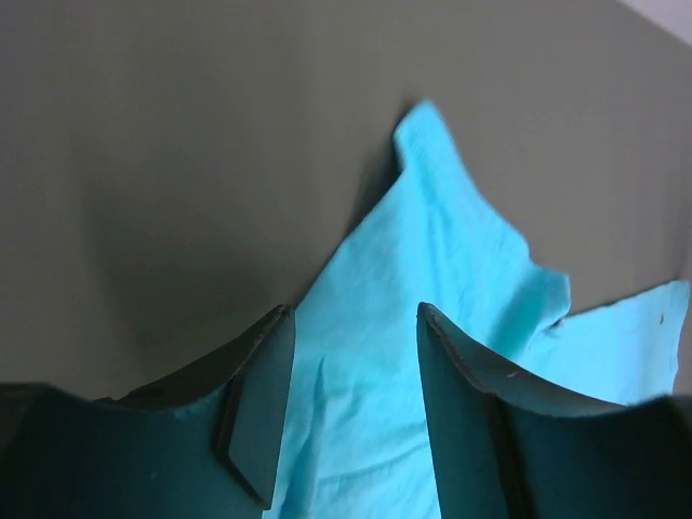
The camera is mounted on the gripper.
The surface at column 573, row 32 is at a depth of 28.7 centimetres.
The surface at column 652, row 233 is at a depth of 42.5 centimetres.
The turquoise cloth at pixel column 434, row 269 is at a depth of 20.8 centimetres.
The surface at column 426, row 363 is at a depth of 12.8 centimetres.
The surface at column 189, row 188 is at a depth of 13.2 centimetres.
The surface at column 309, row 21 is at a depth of 15.5 centimetres.
